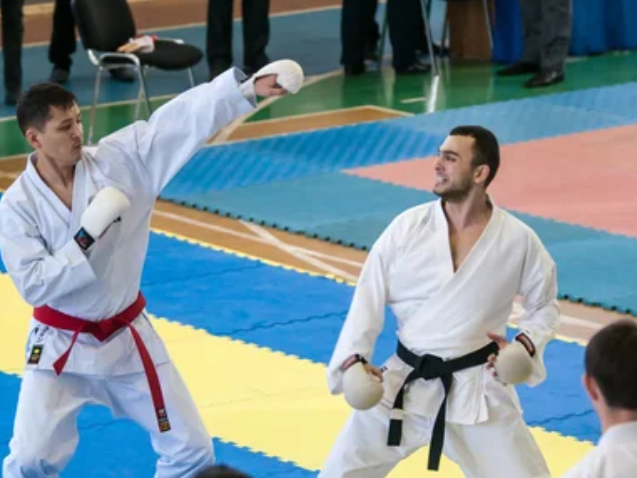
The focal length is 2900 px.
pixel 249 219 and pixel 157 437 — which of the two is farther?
pixel 249 219

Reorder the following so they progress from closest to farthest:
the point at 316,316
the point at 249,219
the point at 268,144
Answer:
1. the point at 316,316
2. the point at 249,219
3. the point at 268,144

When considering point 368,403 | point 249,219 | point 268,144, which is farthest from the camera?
point 268,144

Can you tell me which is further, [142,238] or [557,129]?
[557,129]

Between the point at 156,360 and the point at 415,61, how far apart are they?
1399 centimetres

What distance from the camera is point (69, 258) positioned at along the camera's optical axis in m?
8.71

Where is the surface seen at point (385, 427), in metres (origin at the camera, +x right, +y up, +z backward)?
(0.20, -0.56, -8.64)

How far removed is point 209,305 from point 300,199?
3126mm

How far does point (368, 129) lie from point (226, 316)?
20.6 ft

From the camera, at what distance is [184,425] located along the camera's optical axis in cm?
908

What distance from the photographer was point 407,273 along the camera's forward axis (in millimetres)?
8675

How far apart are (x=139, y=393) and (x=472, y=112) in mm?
11507

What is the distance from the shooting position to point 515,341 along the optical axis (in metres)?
8.42

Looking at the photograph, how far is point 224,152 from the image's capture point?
63.1ft

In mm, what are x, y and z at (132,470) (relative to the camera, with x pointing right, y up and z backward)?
(-694, -866, -10855)

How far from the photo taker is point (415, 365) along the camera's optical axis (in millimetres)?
8629

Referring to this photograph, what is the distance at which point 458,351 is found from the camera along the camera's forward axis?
28.1 feet

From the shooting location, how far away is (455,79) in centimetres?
2259

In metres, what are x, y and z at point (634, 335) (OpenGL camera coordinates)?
(0.68, -0.21, -6.21)

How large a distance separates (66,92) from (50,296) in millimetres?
708

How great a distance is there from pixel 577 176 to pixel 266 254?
2918 millimetres

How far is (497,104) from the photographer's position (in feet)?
68.6

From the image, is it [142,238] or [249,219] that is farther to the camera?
[249,219]
